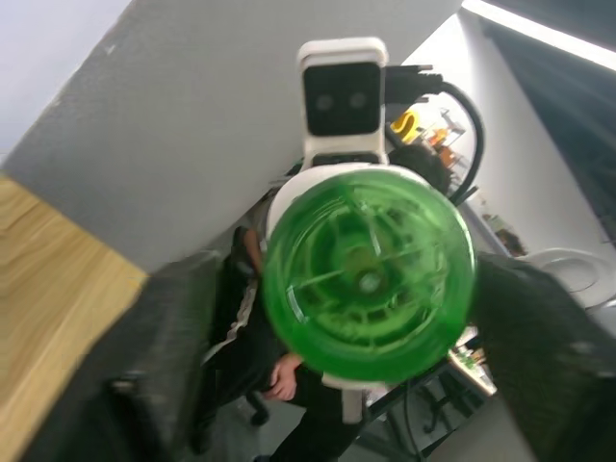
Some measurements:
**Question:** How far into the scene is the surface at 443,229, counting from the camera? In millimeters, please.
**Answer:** 87

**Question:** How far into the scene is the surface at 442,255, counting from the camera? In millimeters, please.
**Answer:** 86

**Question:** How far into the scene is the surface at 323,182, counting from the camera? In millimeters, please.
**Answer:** 96

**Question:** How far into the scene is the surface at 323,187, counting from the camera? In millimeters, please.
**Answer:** 94

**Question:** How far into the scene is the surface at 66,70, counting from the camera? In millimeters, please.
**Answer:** 553

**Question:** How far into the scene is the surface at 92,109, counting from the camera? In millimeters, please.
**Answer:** 627

